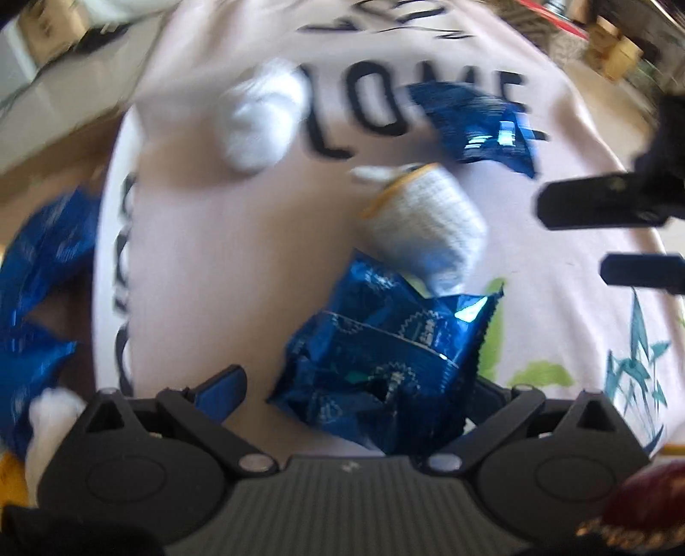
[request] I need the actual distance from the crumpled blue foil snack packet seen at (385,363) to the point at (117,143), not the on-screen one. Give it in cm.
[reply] ~20.8 cm
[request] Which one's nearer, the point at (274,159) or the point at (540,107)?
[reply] The point at (274,159)
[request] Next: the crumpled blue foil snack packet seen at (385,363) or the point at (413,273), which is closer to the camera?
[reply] The crumpled blue foil snack packet seen at (385,363)
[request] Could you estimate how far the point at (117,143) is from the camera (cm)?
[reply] ~14.9 cm
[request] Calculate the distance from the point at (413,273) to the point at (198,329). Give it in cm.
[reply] ~11.6 cm
